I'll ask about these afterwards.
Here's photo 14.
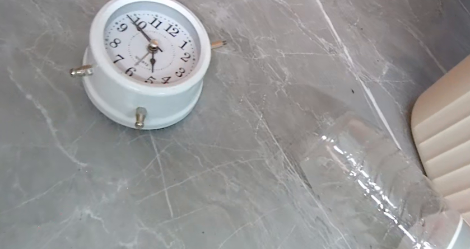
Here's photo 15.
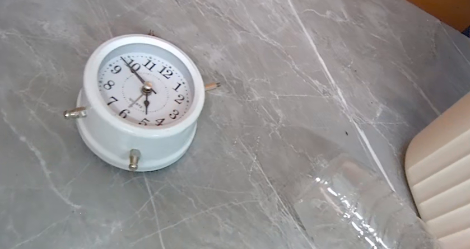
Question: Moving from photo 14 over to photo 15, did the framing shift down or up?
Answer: up

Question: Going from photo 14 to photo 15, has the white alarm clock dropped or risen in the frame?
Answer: dropped

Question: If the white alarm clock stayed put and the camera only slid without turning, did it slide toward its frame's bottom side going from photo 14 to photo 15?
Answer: no

